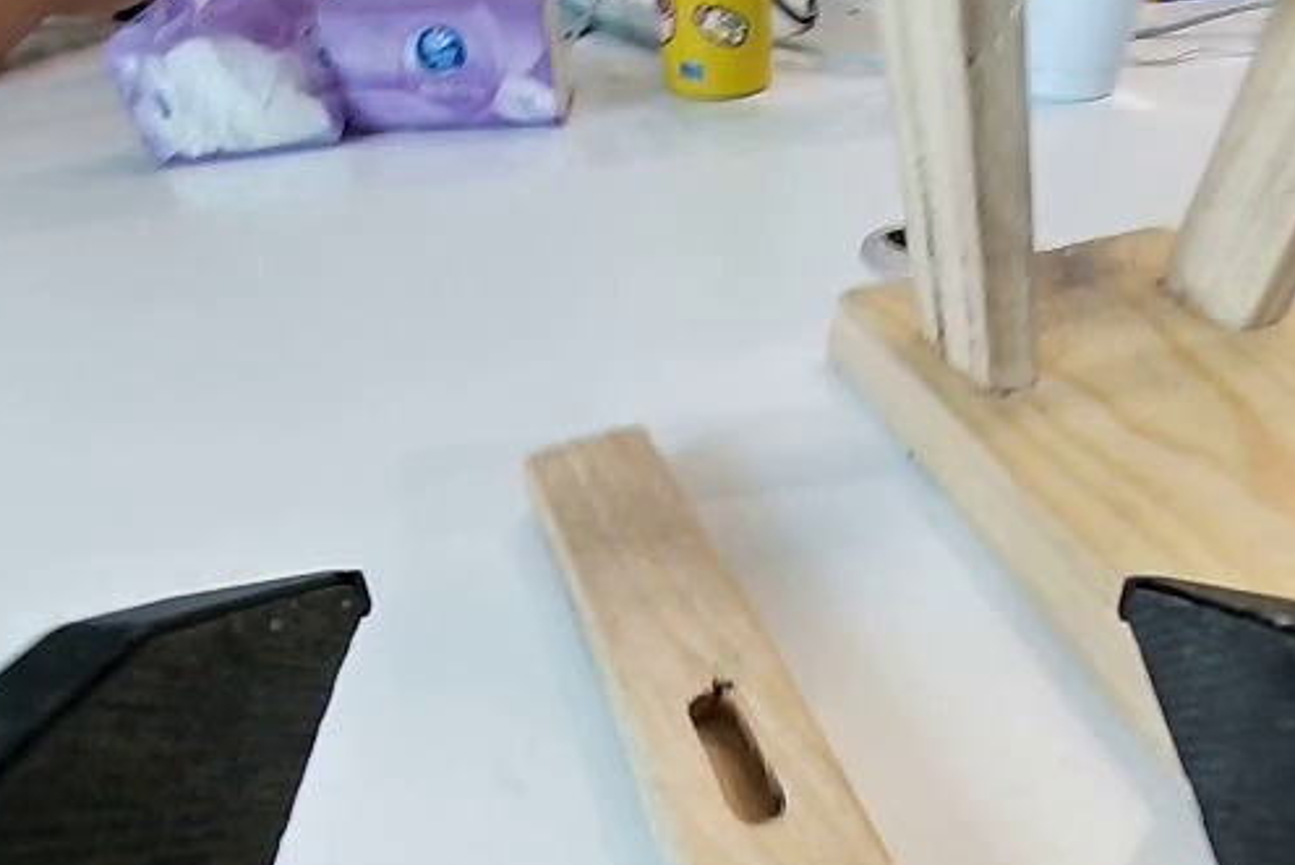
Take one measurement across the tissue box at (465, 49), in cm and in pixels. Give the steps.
Physical size ≈ 12.4 cm
Edges: (325, 56), (563, 45)
Size in pixels = √((563 − 325)² + (56 − 45)²) = 238 px
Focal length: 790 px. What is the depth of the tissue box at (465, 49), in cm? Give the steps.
Depth = focal length × physical size / size in pixels = 790 × 12.4 / 238 = 41.2 cm
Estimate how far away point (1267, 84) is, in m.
0.208
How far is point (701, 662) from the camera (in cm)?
15.9
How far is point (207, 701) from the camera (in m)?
0.069
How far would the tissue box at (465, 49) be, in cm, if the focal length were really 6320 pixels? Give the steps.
Depth = focal length × physical size / size in pixels = 6320 × 12.4 / 238 = 329.3 cm
